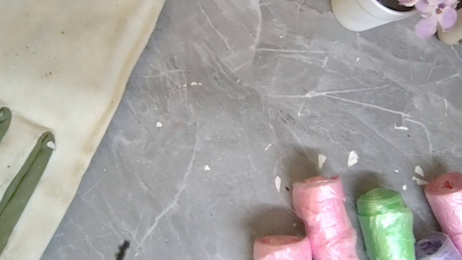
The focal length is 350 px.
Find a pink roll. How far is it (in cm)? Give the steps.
Position in the image: (318, 195)
Endpoints: (313, 258), (356, 245)
Apparent size = √((356 − 313)² + (258 − 245)²) = 45 px
Actual size ≈ 3.2 cm
Distance from the camera = focal length × actual size / apparent size = 350 × 3.2 / 45 = 24.9 cm
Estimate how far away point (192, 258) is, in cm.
26.3
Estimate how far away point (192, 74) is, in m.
0.288
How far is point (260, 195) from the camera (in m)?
0.282
